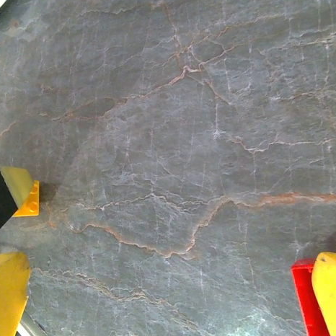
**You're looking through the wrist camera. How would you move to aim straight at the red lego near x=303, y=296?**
Just 5.7 centimeters right and 3.4 centimeters down.

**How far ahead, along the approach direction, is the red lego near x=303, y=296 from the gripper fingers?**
1.5 centimeters forward.

